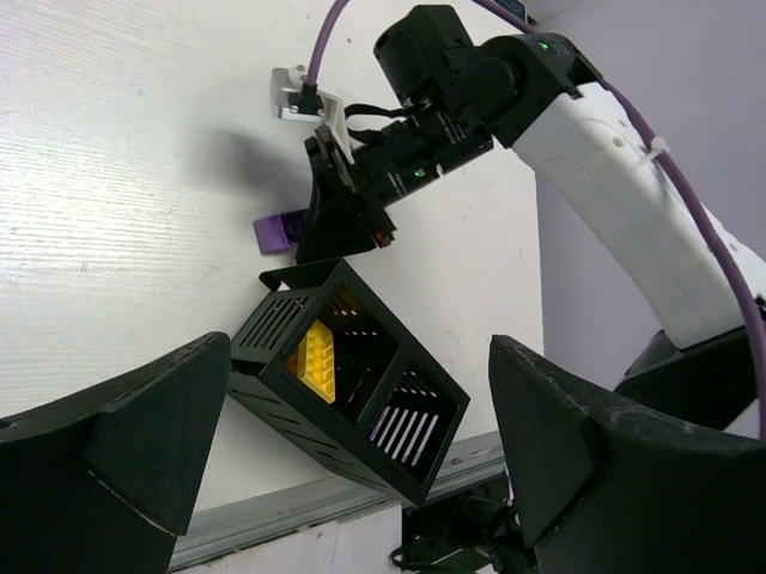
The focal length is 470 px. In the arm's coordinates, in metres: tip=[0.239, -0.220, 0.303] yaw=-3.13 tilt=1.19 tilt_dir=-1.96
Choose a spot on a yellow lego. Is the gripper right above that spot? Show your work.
Yellow lego: pixel (315, 352)
Spot straight below the gripper: (111, 351)
Gap right in the picture ≈ 0.129 m
Gap up in the picture ≈ 0.000 m
Picture right, in the arm's axes = (cos(yaw), sin(yaw)) = (cos(-3.13), sin(-3.13)) = (-1.000, -0.012)
Picture up, in the arm's axes = (-sin(yaw), cos(yaw)) = (0.012, -1.000)
Move = gap right · picture right + gap up · picture up = 0.129 · (-1.000, -0.012) + 0.000 · (0.012, -1.000) = (-0.129, -0.002) m
Target = tip + move = (0.239, -0.220) + (-0.129, -0.002) = (0.110, -0.222) m
Distance to move = √((-0.129)² + (-0.002)²) = 0.129 m
Lined up (within 0.02 m)? 0.129 ≥ 0.02, so no
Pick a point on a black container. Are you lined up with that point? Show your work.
Black container: pixel (391, 423)
Spot straight below the gripper: (111, 351)
Gap right in the picture ≈ 0.232 m
Gap up in the picture ≈ -0.068 m
Picture right, in the arm's axes = (cos(yaw), sin(yaw)) = (cos(-3.13), sin(-3.13)) = (-1.000, -0.012)
Picture up, in the arm's axes = (-sin(yaw), cos(yaw)) = (0.012, -1.000)
Move = gap right · picture right + gap up · picture up = 0.232 · (-1.000, -0.012) + (-0.068) · (0.012, -1.000) = (-0.233, 0.065) m
Target = tip + move = (0.239, -0.220) + (-0.233, 0.065) = (0.006, -0.155) m
Distance to move = √((-0.233)² + 0.065²) = 0.242 m
Lined up (within 0.02 m)? 0.242 ≥ 0.02, so no
